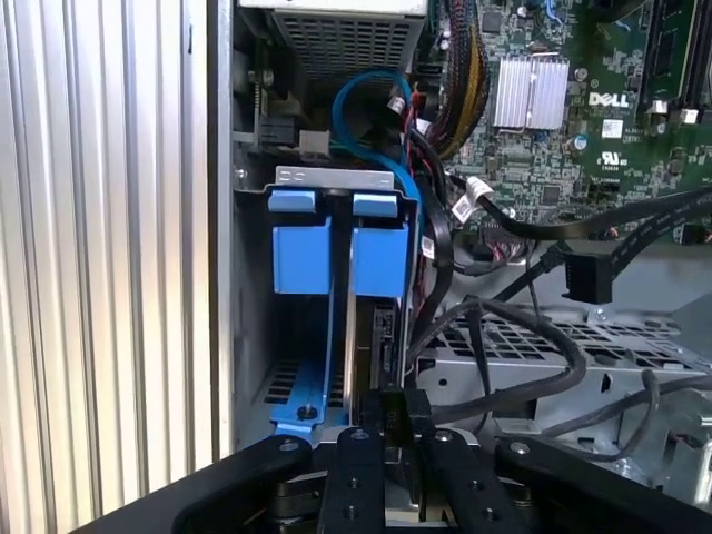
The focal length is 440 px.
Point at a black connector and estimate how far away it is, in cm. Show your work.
Location: (590, 272)
Endpoints: (587, 302), (588, 253)
Size in the image = √((588 - 587)² + (302 - 253)²) = 49 px
Physical size ≈ 1.4 cm
Distance from the camera = focal length × physical size / size in the image = 440 × 1.4 / 49 = 12.6 cm
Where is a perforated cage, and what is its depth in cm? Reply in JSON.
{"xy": [339, 45], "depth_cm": 17.4}
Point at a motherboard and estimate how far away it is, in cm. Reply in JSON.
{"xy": [619, 150], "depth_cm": 28.9}
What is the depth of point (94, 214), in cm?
31.9
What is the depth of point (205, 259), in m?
0.33
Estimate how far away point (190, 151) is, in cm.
31.3
